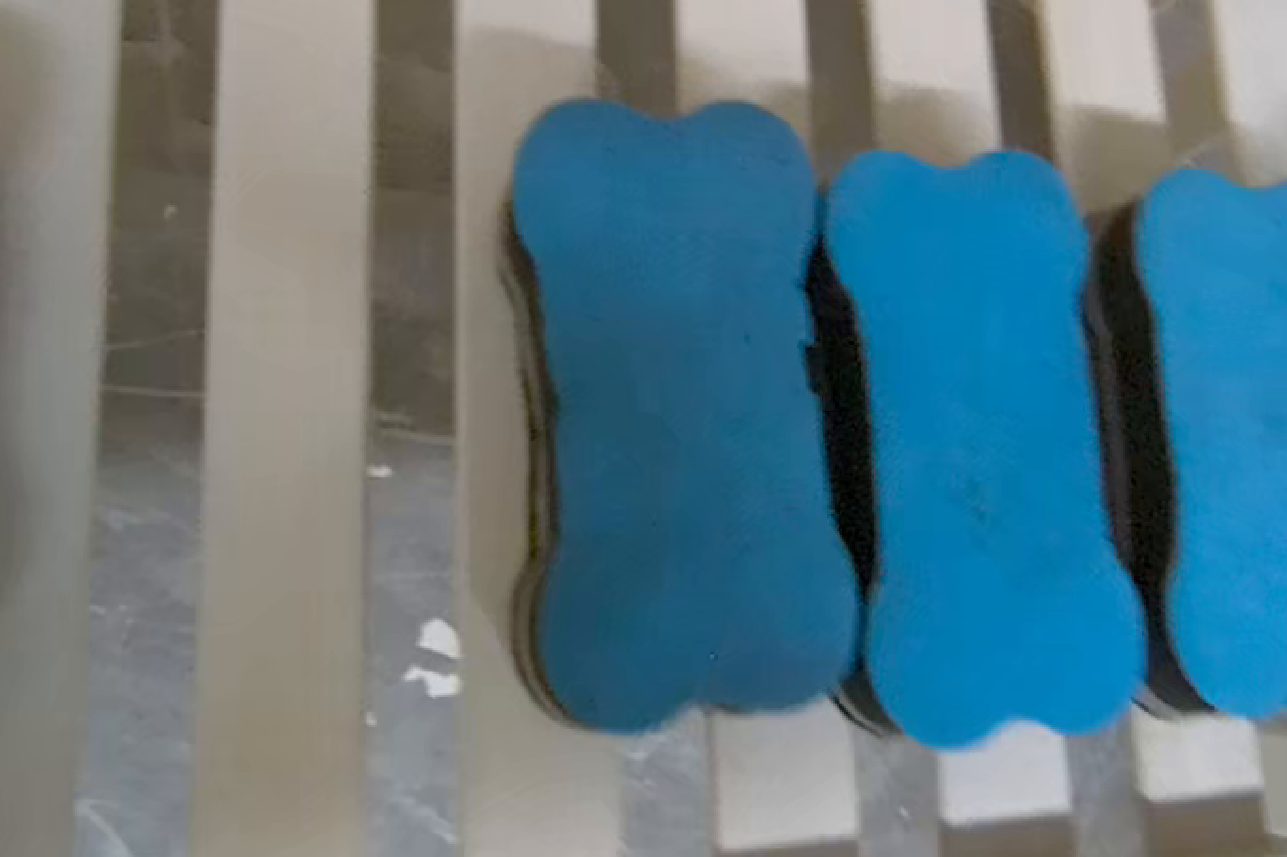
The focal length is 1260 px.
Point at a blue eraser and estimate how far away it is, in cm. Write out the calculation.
Location: (690, 598)
Edge pixels: (679, 121), (690, 705)
Size in pixels = √((690 - 679)² + (705 - 121)²) = 584 px
Actual size ≈ 6.7 cm
Depth = focal length · actual size / size in pixels = 1260 · 6.7 / 584 = 14.5 cm
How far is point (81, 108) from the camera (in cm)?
16.0
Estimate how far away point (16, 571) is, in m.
0.145
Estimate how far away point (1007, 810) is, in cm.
17.0
